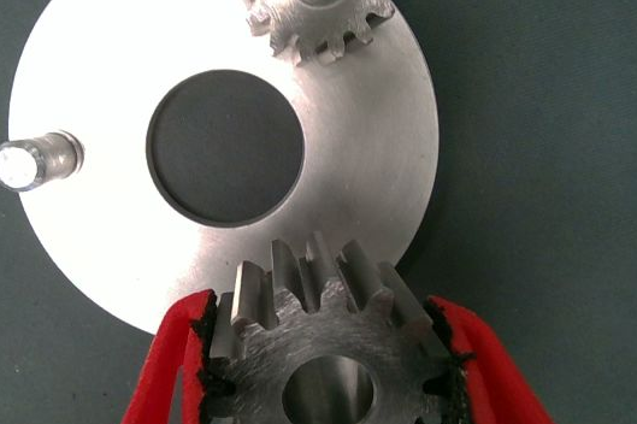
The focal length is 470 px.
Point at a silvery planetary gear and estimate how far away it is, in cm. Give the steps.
Location: (329, 378)
Endpoints: (211, 357), (446, 357)
Span in the image = 446 - 211 = 235 px
Actual span ≈ 3.9 cm
Distance = focal length · actual span / span in the image = 470 · 3.9 / 235 = 7.8 cm
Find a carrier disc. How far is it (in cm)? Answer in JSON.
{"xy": [121, 59], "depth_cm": 14.1}
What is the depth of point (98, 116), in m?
0.144
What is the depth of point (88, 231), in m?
0.152
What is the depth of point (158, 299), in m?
0.157
